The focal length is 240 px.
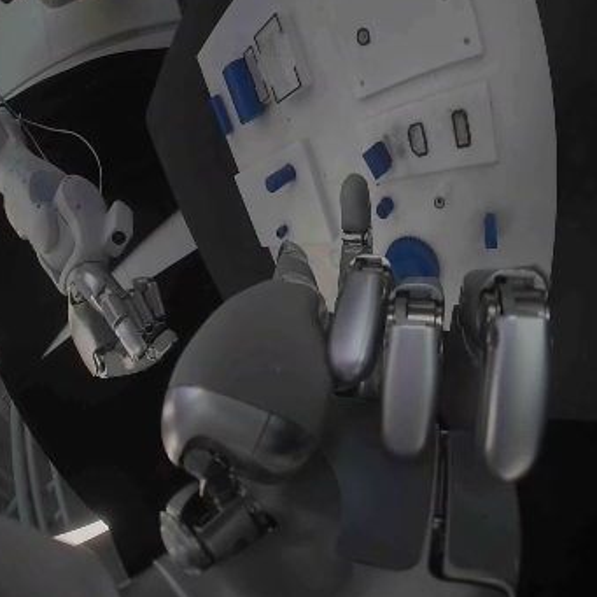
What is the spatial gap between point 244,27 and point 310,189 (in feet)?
0.59

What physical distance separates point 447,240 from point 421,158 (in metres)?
0.07

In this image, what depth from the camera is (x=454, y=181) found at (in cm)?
16.8

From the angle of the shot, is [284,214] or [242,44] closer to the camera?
[242,44]

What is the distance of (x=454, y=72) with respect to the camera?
0.395ft

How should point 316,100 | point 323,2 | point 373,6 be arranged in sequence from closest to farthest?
point 373,6 < point 323,2 < point 316,100

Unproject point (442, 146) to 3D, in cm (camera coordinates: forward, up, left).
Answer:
(15.4, 9.5, -11.5)

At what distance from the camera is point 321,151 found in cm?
24.1

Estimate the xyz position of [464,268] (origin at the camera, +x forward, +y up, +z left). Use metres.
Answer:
(0.204, 0.019, -0.165)

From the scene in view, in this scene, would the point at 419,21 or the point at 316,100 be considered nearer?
the point at 419,21

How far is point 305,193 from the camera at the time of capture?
0.27 m

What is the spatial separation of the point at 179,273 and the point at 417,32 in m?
1.83

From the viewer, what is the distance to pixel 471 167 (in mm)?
151

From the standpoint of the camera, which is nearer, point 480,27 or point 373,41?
point 480,27

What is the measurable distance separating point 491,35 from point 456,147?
77 mm

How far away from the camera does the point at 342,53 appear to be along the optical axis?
160 mm

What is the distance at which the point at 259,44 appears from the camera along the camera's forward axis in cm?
18.9

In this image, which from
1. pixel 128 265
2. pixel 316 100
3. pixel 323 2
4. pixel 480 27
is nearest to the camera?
pixel 480 27

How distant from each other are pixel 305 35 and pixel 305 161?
0.11m

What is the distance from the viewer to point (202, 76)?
29.6cm

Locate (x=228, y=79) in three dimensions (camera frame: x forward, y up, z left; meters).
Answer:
(0.221, 0.196, 0.084)

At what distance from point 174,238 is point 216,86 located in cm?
162.8

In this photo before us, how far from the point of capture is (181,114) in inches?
15.08
